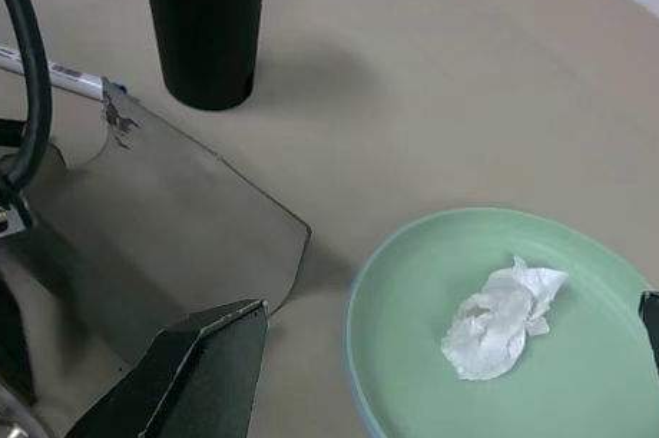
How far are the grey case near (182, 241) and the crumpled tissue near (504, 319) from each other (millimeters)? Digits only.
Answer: 180
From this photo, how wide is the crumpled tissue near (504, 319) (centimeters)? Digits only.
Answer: 3.6
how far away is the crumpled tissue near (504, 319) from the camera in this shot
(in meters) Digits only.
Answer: 0.306
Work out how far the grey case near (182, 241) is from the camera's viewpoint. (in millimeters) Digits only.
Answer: 305
